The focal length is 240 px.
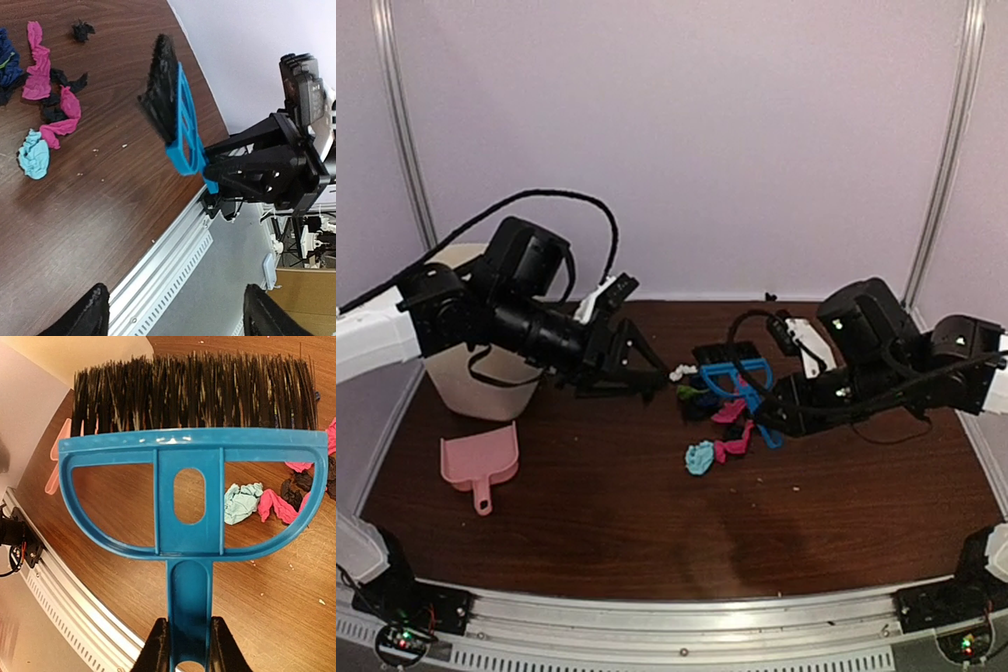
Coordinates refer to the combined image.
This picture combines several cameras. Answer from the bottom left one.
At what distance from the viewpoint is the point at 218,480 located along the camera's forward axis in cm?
8.2

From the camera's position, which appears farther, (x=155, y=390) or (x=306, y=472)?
(x=306, y=472)

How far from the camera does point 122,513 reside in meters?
0.39

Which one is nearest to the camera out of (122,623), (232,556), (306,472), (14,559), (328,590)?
(232,556)

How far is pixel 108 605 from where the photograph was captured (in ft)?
1.18

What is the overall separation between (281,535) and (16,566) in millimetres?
601

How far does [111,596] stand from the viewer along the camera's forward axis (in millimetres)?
361

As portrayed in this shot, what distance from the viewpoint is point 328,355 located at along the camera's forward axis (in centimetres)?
28.3

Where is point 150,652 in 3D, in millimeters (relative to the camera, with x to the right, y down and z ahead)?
(-7, 49, 68)

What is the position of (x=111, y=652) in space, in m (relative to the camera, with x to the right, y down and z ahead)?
(-0.097, 0.245, 0.334)

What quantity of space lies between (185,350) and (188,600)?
19.50 inches

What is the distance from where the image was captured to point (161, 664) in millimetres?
68

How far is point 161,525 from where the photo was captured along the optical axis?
8.8 centimetres

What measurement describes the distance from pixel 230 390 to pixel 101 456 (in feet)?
0.18

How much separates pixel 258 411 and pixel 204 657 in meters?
0.10

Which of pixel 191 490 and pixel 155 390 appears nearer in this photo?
pixel 155 390

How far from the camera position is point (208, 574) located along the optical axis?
86 millimetres
